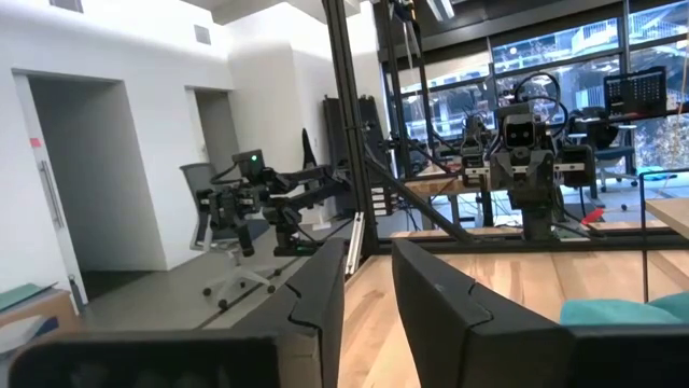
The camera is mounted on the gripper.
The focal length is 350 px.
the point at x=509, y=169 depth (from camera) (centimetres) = 56.0
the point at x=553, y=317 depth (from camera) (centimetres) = 47.2
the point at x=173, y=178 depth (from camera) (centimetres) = 411.6
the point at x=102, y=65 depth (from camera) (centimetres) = 353.7
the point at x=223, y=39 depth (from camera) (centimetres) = 504.8
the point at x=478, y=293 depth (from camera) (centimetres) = 7.2
